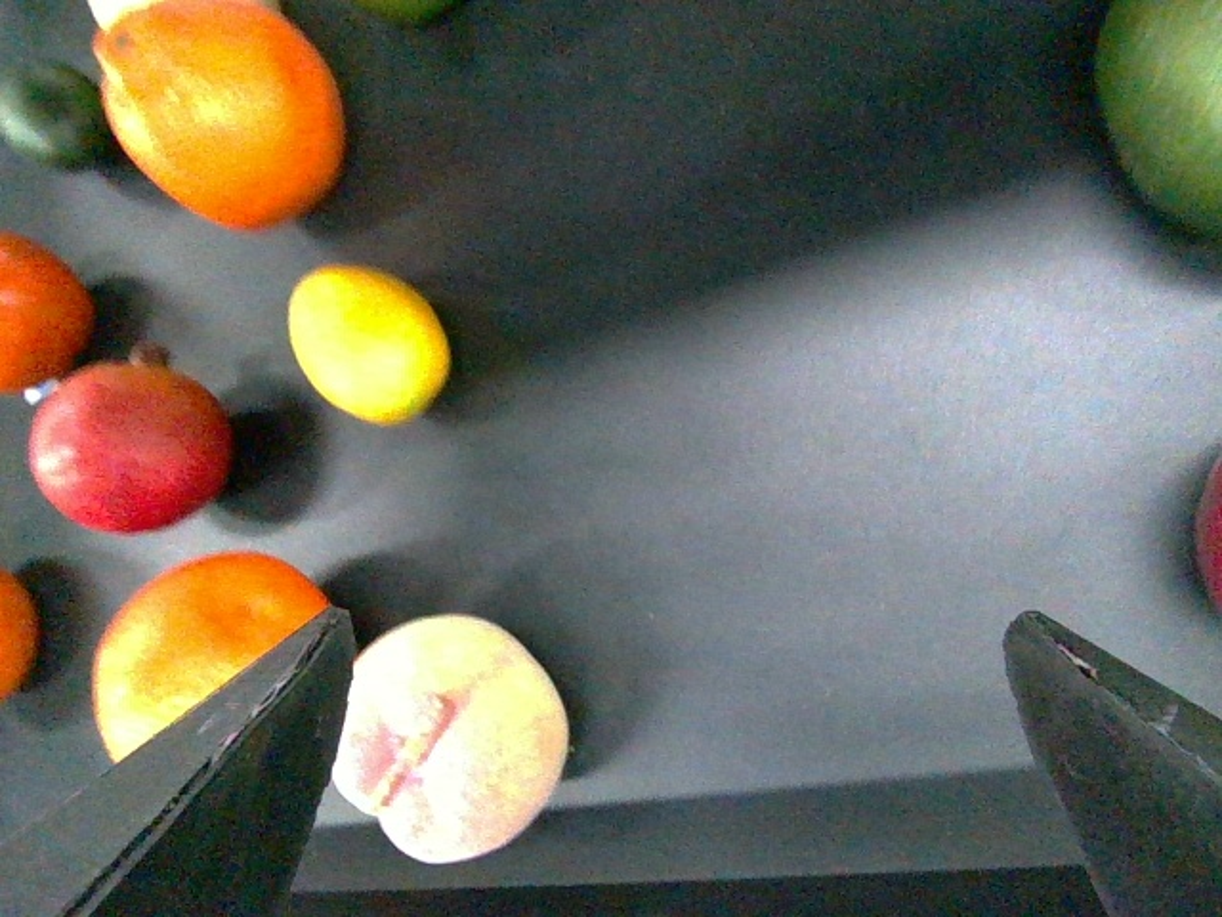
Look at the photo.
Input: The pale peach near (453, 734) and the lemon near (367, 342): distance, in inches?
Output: 6.0in
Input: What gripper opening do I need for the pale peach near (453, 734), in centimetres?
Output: 8.4cm
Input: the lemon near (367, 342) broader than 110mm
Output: no
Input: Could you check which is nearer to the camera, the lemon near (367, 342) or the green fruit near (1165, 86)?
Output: the green fruit
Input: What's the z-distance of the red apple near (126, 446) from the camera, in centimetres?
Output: 32.6cm
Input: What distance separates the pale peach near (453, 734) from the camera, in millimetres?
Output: 244mm
